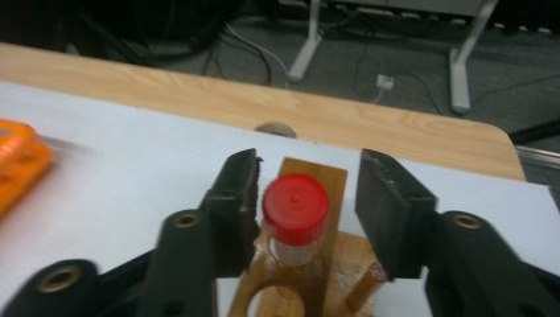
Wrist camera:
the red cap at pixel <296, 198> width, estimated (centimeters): 1.9
